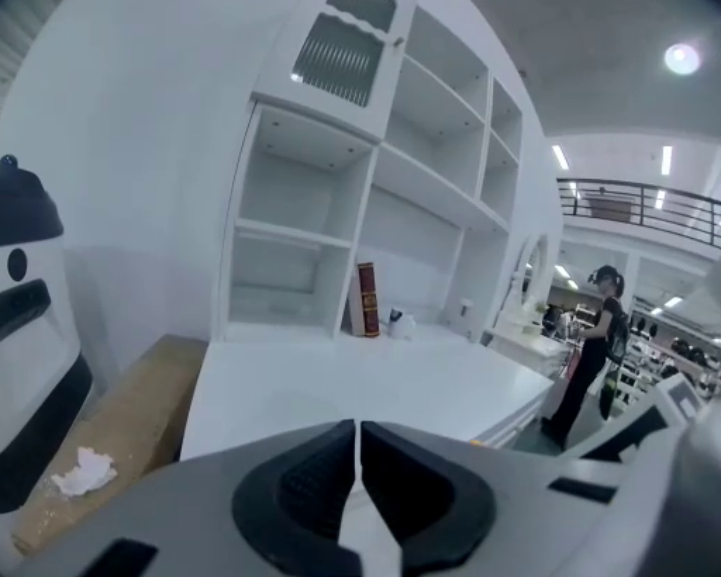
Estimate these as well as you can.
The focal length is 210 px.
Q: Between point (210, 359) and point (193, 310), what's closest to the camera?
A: point (210, 359)
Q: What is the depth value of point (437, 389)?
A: ~0.408m
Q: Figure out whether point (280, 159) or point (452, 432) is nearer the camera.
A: point (452, 432)
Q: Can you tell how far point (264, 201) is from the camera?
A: ~0.602m
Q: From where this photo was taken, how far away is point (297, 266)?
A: ~0.693m
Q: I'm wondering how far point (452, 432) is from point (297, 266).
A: ~0.626m
